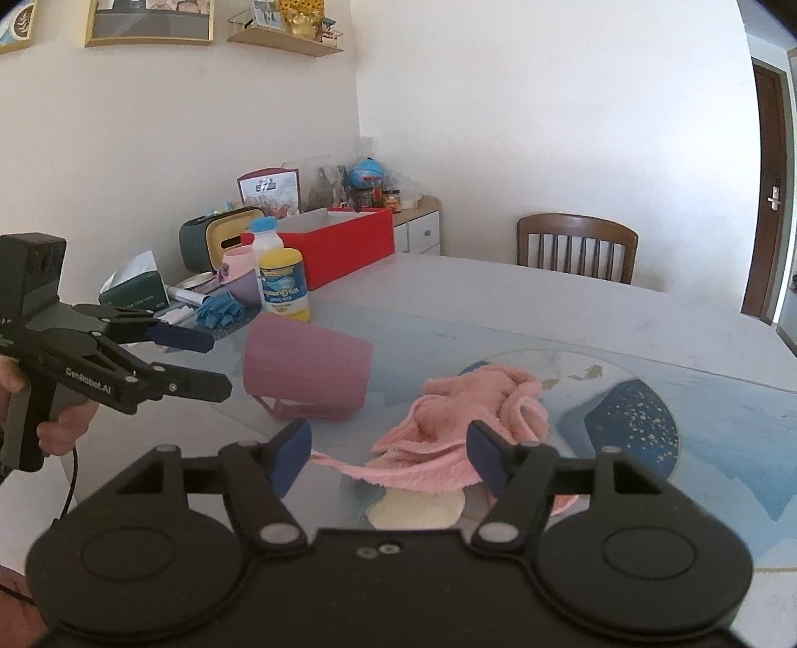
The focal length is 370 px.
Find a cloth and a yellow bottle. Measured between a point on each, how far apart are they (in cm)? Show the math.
Cloth: pixel (422, 455), depth ≈ 22.9 cm
Yellow bottle: pixel (283, 284), depth ≈ 48.4 cm
Gap in the image plane ≈ 22.2 cm
Depth gap = 48.4 − 22.9 = 25.5 cm
Straight-line distance = √(gap in the image plane² + depth gap²) = √(22.2² + 25.5²) = 33.8 cm
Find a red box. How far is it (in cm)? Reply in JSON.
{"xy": [333, 246], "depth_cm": 69.4}
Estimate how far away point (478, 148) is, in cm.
124.9
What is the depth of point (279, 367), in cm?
29.4
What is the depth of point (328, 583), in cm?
4.3
